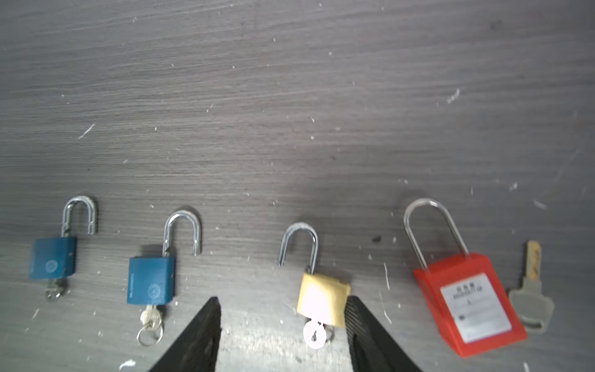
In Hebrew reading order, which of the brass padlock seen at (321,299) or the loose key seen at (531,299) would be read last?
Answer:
The brass padlock
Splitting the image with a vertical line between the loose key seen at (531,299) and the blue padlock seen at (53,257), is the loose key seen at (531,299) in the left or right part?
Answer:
Right
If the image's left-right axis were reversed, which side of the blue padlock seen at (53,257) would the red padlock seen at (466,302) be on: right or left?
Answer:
Left
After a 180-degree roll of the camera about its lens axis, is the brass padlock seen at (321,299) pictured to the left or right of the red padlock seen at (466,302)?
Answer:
Right
